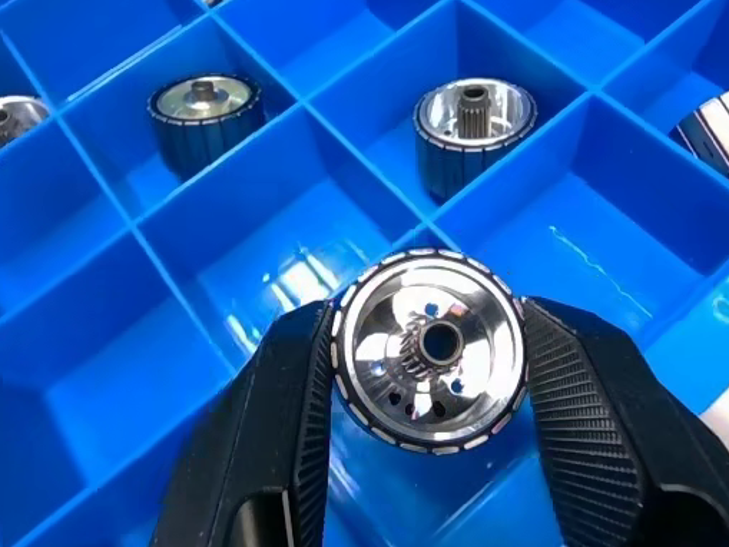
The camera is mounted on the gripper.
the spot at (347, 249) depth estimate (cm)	17.0
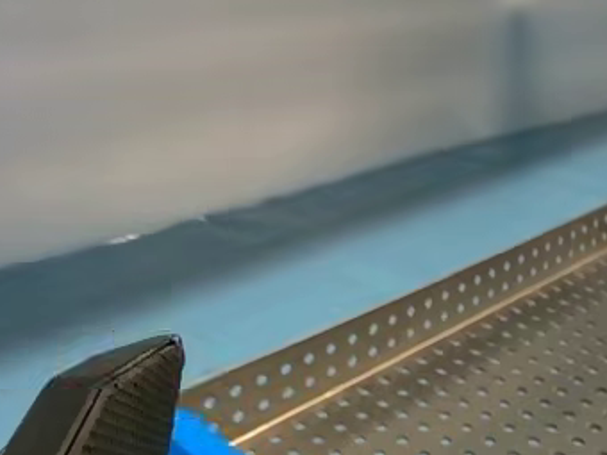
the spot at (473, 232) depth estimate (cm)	57.4
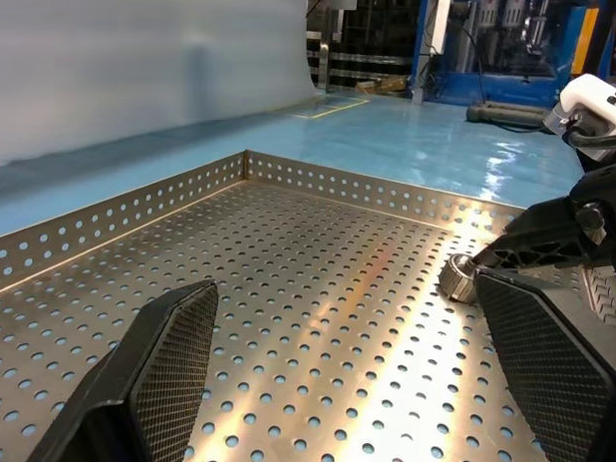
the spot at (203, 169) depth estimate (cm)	44.7
